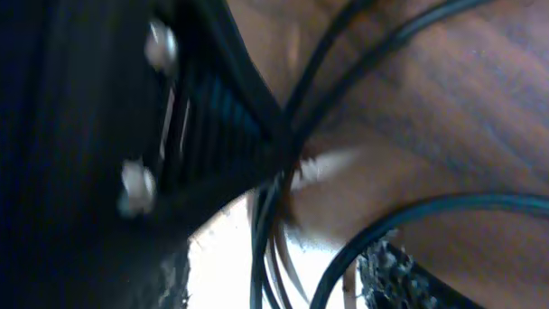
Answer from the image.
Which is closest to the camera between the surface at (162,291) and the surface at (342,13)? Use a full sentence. In this photo, of the surface at (162,291) and the surface at (342,13), the one closer to the camera is the surface at (162,291).
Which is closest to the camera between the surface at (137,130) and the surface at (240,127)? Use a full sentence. In this photo, of the surface at (137,130) and the surface at (240,127), the one closer to the camera is the surface at (137,130).
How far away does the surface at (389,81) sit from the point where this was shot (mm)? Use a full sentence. Seen from the camera, the surface at (389,81) lies at a depth of 89 millimetres.
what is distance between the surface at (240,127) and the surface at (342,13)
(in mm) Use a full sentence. The 3D distance between the surface at (240,127) and the surface at (342,13) comes to 53 millimetres.
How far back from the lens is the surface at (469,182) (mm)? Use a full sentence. The range from the camera to the surface at (469,182) is 83 millimetres.
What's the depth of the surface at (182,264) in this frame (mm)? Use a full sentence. Along the camera's viewing axis, the surface at (182,264) is 86 millimetres out.
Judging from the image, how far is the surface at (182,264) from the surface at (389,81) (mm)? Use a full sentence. Measured in 3D, the distance from the surface at (182,264) to the surface at (389,81) is 82 millimetres.
